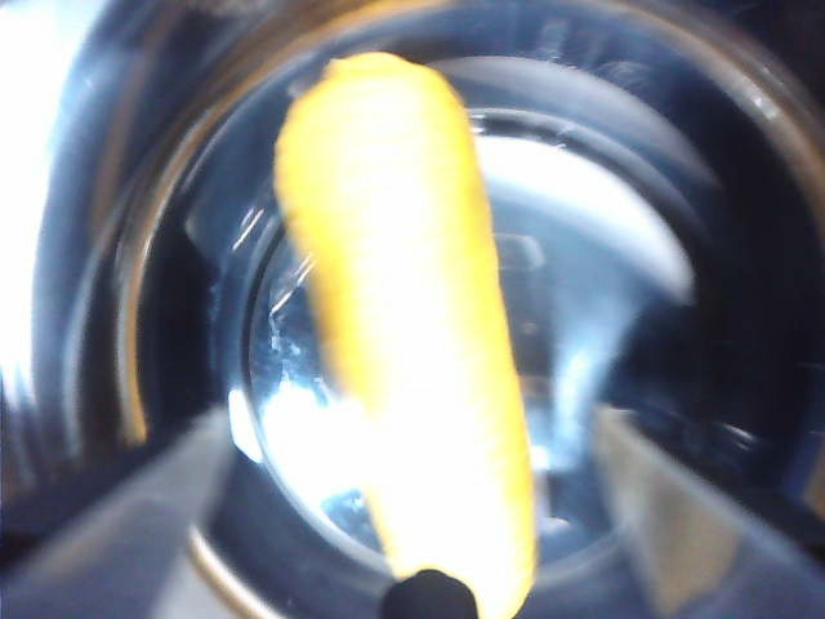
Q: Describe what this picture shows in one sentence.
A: A yellow object that looks like an ear of corn is seen up close over a shiny, round container, with gripper jaws at the lower edges.
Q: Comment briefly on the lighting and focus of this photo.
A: Overexposed with strong glare, and blurry.
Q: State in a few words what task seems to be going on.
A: Putting corn into or taking it from a round container.
Q: In the wrist image, what vertical offset does the corn located at (406, 337) have from the end effector's pointing axis?
A: 2.7 cm up
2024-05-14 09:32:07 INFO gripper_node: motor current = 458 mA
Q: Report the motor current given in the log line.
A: The motor current is 458 mA.
